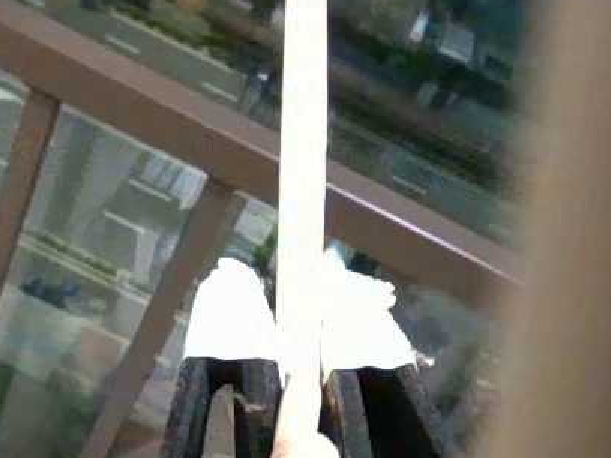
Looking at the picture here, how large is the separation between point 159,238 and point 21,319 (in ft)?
0.514

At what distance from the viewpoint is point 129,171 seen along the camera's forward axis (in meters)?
0.668

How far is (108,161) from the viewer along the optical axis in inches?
26.25

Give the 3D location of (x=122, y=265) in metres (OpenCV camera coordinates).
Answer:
(-0.136, 0.028, 0.712)

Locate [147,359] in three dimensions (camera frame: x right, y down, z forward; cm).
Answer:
(-12.4, 10.3, 75.0)

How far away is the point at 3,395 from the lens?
0.814 metres

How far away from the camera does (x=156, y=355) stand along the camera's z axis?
745 mm

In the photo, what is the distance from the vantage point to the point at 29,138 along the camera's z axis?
661 mm

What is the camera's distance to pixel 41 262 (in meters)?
0.728

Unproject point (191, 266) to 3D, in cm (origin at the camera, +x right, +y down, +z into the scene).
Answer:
(-8.2, 2.8, 68.6)

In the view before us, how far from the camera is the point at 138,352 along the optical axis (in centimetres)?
74.7

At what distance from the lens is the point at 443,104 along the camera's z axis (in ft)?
2.026

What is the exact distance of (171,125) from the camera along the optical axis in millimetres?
552
